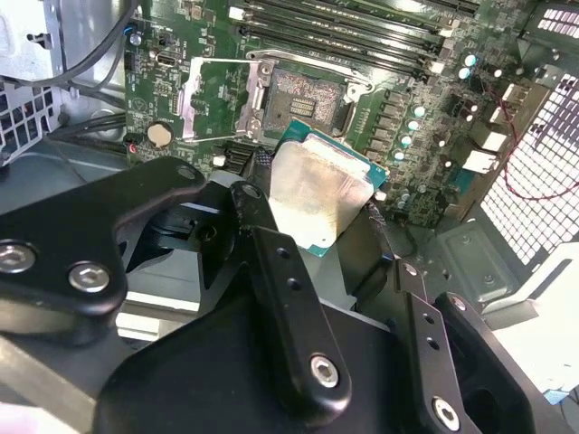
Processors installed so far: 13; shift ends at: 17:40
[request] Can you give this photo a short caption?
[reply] Gripper holding a chip inside a computer
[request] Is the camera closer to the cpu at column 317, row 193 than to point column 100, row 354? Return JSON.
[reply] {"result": false}
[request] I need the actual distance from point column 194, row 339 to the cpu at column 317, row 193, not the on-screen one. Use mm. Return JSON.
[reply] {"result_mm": 90}
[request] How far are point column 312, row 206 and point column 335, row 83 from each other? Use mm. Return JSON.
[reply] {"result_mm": 167}
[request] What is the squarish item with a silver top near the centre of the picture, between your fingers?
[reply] A computer processor
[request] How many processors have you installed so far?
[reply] 13 processors
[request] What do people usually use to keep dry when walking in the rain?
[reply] An umbrella or raincoat
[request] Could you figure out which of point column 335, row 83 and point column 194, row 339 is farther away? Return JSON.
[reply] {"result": "point column 335, row 83"}
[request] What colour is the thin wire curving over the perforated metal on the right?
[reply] The thin wire on the right is red.
